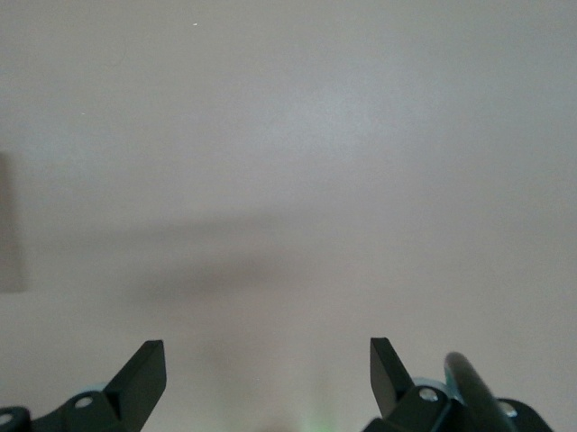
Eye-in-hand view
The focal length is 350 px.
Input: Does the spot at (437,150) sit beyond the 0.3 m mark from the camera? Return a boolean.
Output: true
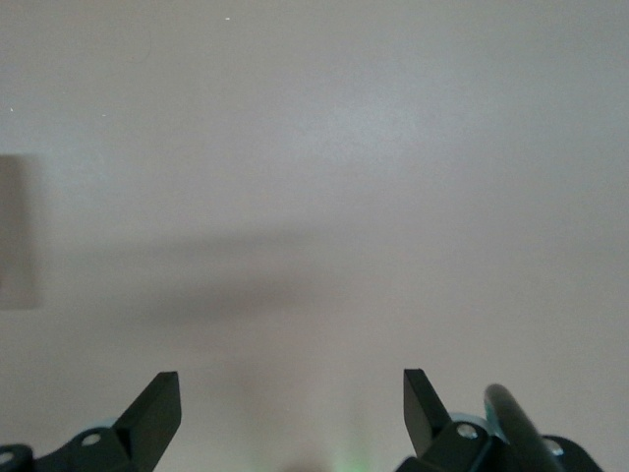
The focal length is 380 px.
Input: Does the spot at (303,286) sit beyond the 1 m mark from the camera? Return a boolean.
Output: false
